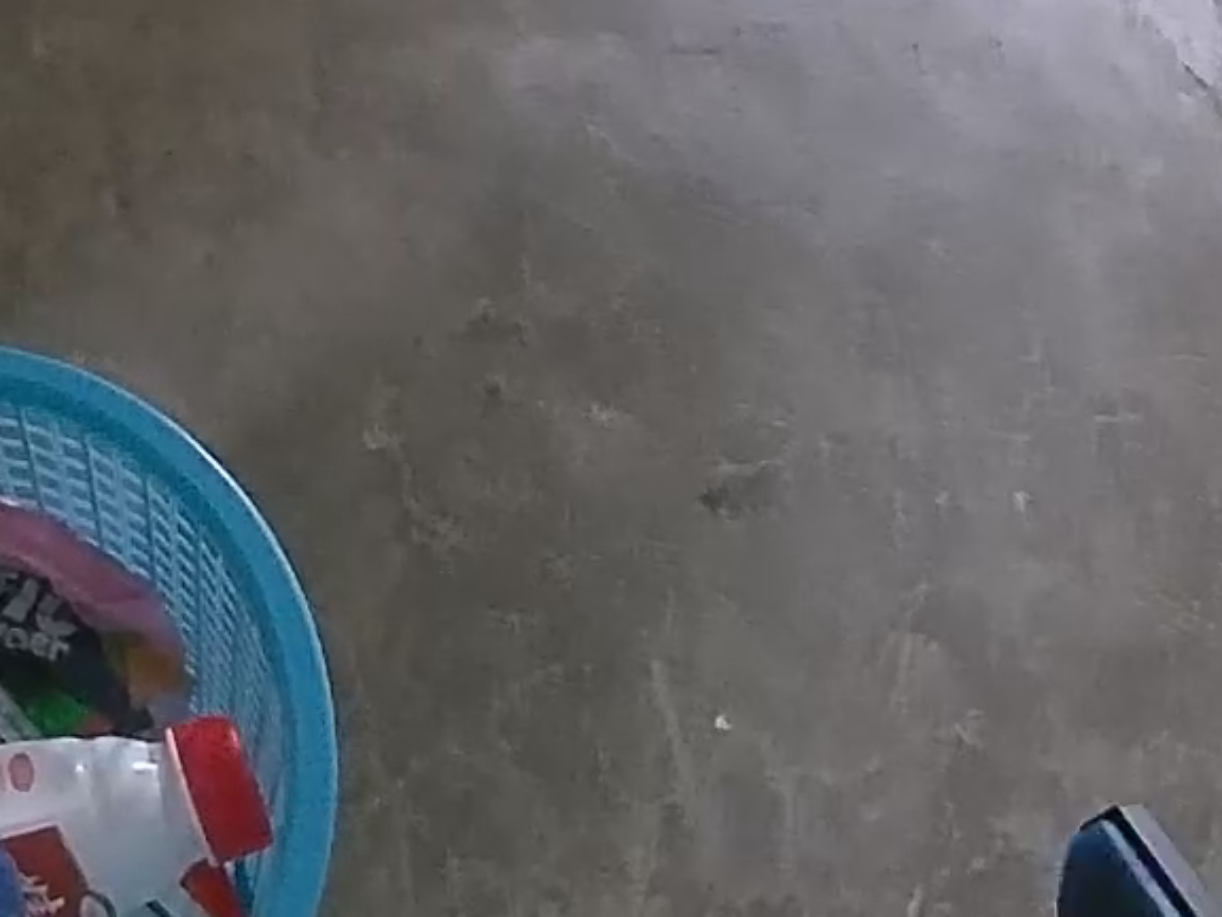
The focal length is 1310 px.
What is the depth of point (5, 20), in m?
0.682
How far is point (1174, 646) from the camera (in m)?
0.552
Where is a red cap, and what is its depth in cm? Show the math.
Pixel: (232, 816)
Opposite edges: (197, 718), (246, 856)
Size in pixels = √((246 - 197)² + (856 - 718)²) = 146 px
Real size ≈ 3.8 cm
Distance from the camera = focal length × real size / size in pixels = 1310 × 3.8 / 146 = 34.1 cm
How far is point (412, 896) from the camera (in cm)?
47.4
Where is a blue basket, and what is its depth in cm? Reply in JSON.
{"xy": [9, 423], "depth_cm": 37.3}
